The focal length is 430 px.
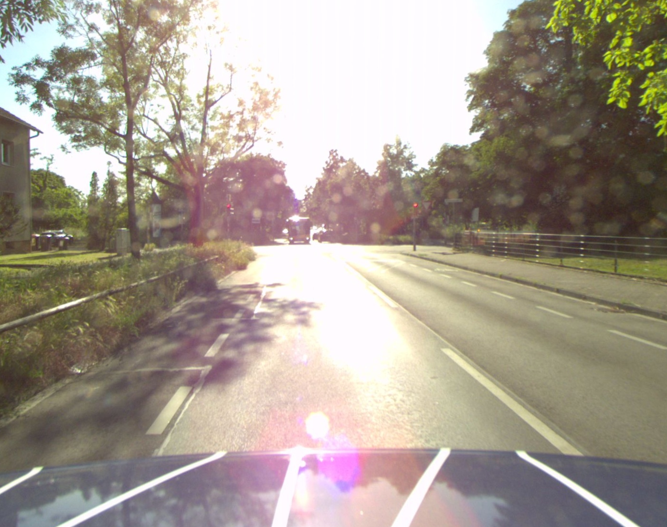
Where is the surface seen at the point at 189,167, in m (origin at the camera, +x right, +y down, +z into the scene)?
(-7.27, -4.81, 20.93)

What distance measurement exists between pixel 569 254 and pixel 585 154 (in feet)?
18.6

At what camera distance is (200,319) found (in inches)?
324

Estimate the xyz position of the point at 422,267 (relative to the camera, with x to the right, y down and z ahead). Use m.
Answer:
(3.67, 0.12, 18.87)

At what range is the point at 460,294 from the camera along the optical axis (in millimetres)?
11558

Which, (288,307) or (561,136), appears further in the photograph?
(561,136)

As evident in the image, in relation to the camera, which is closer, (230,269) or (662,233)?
(230,269)

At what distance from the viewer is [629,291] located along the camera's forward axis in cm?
1139

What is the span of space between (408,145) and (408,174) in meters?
4.83

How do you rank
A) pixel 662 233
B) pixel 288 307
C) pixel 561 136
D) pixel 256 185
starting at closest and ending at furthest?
pixel 288 307 < pixel 662 233 < pixel 561 136 < pixel 256 185

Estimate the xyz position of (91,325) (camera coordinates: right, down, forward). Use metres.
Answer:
(-3.38, 0.85, 5.84)

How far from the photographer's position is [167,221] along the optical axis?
5360 centimetres

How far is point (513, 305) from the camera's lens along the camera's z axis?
995 cm

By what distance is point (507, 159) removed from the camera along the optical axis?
77.6 ft

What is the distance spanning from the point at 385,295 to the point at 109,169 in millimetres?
23206

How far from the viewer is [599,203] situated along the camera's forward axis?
17.9 metres

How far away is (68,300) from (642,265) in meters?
16.0

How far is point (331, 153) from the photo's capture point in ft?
244

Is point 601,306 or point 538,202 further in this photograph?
point 538,202

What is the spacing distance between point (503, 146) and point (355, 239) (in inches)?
1197

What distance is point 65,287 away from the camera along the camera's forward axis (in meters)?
8.37

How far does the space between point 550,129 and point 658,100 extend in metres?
18.9

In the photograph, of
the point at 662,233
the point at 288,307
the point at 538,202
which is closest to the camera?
the point at 288,307
